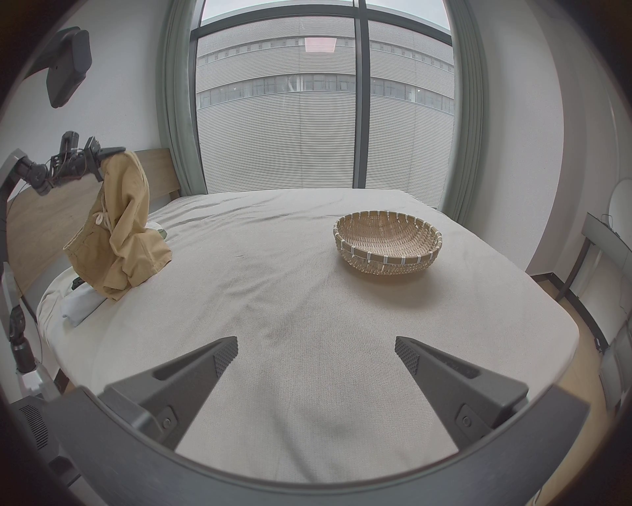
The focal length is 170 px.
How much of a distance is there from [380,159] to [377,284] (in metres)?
1.289

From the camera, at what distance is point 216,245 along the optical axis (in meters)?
0.511

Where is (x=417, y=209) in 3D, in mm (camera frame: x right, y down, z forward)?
(557, -244, 824)

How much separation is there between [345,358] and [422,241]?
0.366 m

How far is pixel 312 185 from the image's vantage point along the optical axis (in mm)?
1441

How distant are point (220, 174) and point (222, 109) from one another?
576 millimetres

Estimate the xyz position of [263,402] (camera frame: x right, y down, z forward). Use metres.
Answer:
(-0.063, 0.180, 0.163)

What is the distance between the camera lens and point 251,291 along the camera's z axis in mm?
335

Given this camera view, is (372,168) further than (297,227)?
Yes

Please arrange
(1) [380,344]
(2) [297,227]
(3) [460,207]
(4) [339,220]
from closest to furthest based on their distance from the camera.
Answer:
(1) [380,344], (4) [339,220], (2) [297,227], (3) [460,207]

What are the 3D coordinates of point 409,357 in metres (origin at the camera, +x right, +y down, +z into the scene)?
(0.052, 0.056, 0.077)

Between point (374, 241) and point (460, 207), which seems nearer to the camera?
point (374, 241)

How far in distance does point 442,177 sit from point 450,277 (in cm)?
146.7

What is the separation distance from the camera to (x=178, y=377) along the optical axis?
42mm

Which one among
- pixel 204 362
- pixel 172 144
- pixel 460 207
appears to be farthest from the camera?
pixel 460 207

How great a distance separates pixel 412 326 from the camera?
0.807 ft

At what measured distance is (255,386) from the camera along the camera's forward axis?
7.09 inches

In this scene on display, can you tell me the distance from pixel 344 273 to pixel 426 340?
21.0 centimetres

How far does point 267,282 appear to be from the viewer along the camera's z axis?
1.168 feet

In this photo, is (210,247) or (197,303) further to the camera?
(210,247)

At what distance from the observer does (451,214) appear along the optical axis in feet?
4.194

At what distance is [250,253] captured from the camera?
1.520ft

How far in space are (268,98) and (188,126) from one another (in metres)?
0.695
